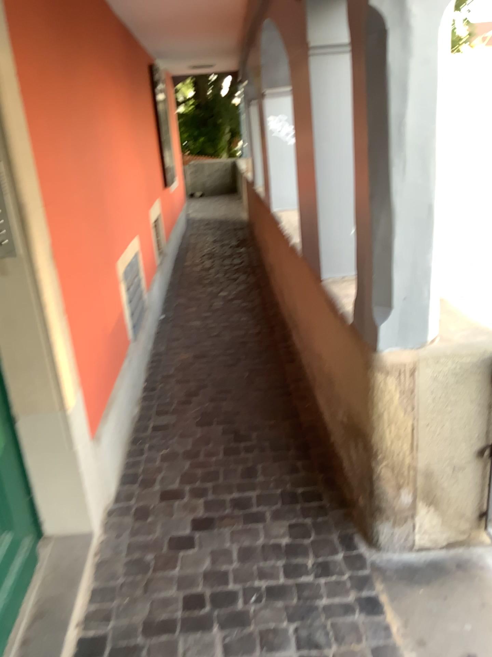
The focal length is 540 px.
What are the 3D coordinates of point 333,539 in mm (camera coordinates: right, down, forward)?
(315, 775, 1985)

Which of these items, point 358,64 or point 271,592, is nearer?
point 358,64

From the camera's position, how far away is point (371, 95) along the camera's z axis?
146cm

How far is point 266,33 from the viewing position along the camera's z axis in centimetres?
386

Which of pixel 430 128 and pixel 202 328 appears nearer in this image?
pixel 430 128

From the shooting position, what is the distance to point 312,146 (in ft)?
7.70

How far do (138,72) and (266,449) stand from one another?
12.1 feet

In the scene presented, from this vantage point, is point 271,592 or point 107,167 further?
point 107,167

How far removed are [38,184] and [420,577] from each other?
1.80 m

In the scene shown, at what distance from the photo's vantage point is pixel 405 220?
154cm

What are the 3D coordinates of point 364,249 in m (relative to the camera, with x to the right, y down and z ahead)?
(0.35, -0.23, 1.61)

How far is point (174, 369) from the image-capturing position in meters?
3.43

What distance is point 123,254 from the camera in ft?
11.0

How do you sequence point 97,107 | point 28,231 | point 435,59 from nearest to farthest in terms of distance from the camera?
point 435,59 < point 28,231 < point 97,107

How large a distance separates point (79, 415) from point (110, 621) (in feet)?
2.22

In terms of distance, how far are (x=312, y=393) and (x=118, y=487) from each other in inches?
41.0

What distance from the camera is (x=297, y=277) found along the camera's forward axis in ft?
10.6

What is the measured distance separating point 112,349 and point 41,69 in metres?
1.32

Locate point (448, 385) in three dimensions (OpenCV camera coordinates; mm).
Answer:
(631, 183, 1701)

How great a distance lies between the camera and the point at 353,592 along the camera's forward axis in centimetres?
176

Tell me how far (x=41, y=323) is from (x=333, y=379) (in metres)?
1.16

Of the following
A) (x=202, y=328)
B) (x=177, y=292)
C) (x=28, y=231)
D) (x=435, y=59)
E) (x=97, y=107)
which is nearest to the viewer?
(x=435, y=59)

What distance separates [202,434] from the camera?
2715mm
